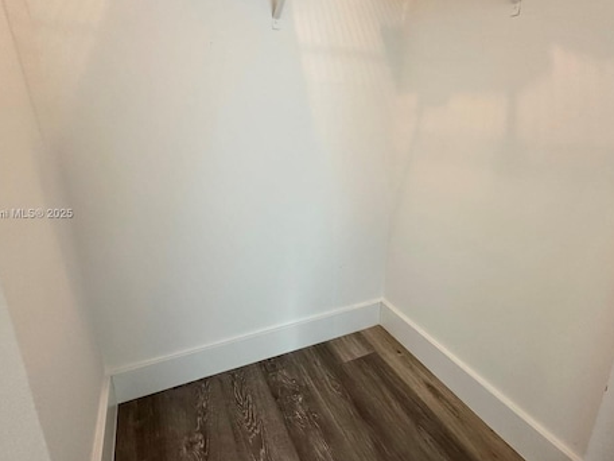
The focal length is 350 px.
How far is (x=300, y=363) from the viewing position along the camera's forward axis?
1.75m

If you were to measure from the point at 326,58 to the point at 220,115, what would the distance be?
51 centimetres

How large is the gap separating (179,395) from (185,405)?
63 mm

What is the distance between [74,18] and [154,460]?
148 cm

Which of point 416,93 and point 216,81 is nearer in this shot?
point 216,81

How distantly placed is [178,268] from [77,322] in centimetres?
41

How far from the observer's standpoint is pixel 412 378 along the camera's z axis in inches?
64.8

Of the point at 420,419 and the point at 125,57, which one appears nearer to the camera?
the point at 125,57

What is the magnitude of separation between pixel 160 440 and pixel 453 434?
1.11 meters

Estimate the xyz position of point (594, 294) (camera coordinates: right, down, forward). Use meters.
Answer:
(0.86, 0.19, 0.99)

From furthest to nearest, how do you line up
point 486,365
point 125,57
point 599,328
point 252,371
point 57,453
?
point 252,371, point 486,365, point 125,57, point 599,328, point 57,453

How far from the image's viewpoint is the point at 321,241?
1723mm

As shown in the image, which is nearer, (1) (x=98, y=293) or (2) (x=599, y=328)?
(2) (x=599, y=328)

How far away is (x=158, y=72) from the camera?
121 cm

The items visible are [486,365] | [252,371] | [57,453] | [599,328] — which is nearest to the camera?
[57,453]

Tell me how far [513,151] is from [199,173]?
45.7 inches

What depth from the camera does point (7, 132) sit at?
747 mm

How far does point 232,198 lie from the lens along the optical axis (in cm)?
147

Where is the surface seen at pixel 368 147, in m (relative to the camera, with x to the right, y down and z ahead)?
(0.31, -0.41, 1.66)

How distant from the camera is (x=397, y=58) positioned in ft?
5.19

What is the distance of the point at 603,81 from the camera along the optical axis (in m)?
0.88

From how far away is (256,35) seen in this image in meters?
1.30

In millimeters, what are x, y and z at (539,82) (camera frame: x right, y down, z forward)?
(748, -476, 1044)
